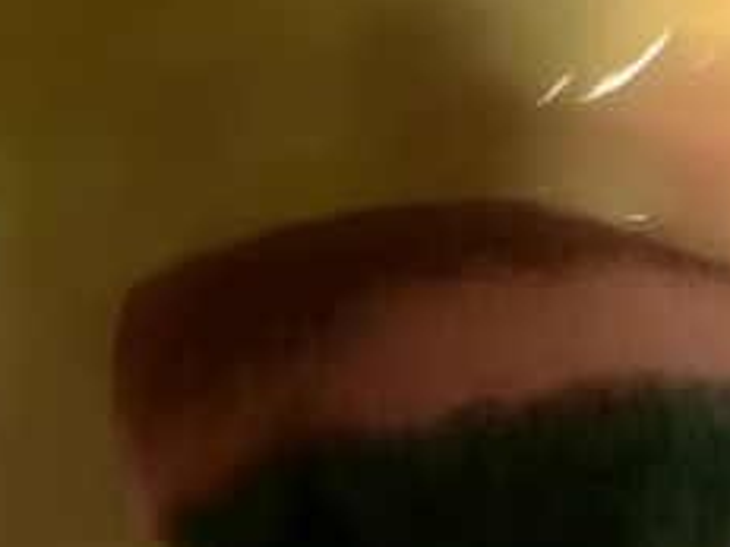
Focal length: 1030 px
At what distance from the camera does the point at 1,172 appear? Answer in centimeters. 8.1 centimeters
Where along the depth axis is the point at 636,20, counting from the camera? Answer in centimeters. 8.1 centimeters
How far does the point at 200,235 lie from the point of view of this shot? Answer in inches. 3.3 inches
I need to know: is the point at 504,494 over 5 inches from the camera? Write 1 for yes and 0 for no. 0
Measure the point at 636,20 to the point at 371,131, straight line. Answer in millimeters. 23 millimeters
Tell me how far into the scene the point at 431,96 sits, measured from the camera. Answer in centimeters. 8.2 centimeters
